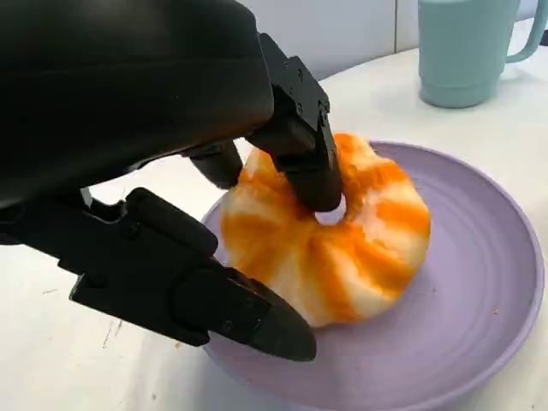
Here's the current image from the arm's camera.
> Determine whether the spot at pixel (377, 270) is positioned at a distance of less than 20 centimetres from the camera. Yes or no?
Yes.
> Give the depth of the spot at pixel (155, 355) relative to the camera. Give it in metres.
0.206 metres.
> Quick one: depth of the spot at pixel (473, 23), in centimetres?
27.3 centimetres.
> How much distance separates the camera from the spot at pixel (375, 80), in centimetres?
41.7 centimetres.
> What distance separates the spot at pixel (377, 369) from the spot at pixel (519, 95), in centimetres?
31.1 centimetres.
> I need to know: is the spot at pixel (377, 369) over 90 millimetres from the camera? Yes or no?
Yes.
